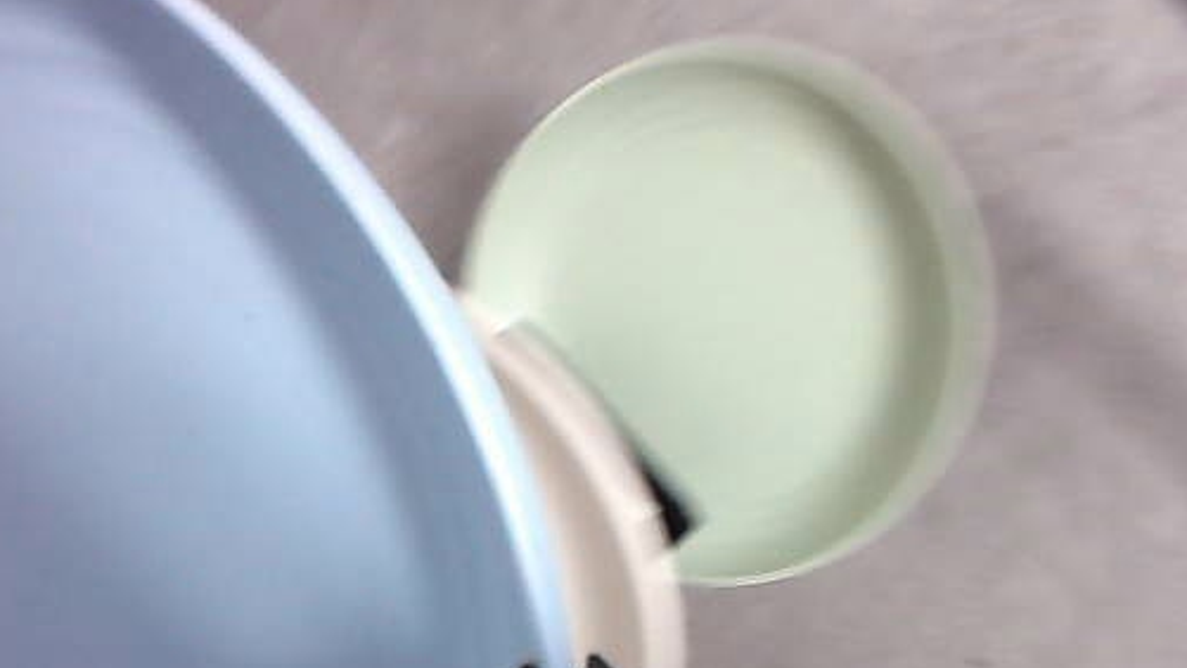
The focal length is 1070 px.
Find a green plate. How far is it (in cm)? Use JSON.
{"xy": [733, 230], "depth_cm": 42.0}
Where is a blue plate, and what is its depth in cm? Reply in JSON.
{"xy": [171, 543], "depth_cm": 16.3}
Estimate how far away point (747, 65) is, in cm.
39.1
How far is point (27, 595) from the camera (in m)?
0.175
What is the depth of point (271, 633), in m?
0.161
